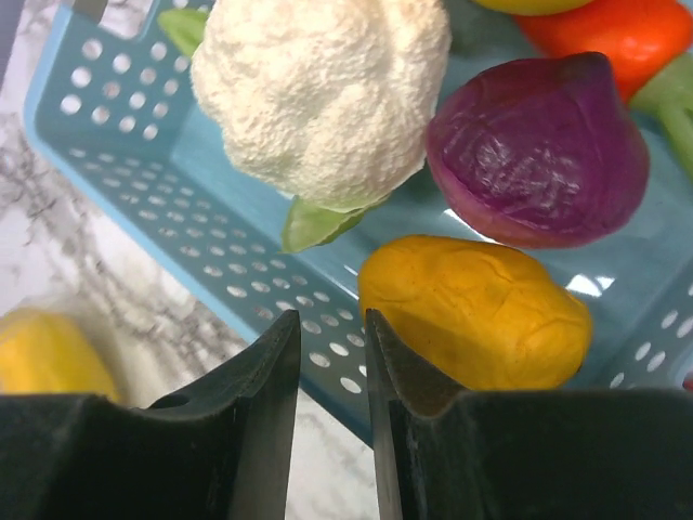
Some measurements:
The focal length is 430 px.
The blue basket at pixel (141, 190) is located 0.13 meters from the end effector's fingertips.
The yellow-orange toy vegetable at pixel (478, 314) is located 0.05 meters from the end effector's fingertips.
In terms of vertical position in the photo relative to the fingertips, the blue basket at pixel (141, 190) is further up.
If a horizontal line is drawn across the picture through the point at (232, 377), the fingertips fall above it.
